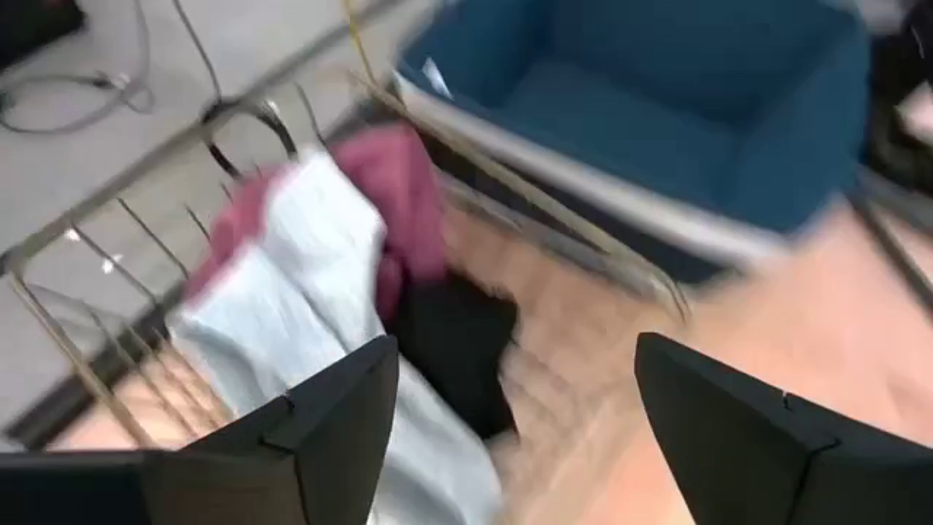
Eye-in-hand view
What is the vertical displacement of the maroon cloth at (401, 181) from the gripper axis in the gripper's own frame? That's 0.7 cm up, gripper frame.
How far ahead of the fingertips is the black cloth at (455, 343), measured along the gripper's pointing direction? 12.4 cm or so.
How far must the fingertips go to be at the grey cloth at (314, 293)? It's 18.0 cm.
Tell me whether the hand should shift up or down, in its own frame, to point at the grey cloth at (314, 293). In the gripper's frame, pointing straight at the grey cloth at (314, 293) requires the gripper to move down.
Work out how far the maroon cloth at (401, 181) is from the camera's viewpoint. It's roughly 28.1 cm from the lens.
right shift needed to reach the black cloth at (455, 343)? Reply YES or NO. NO
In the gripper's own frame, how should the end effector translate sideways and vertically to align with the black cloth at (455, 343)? Move the gripper 1.8 cm left and 6.7 cm down.
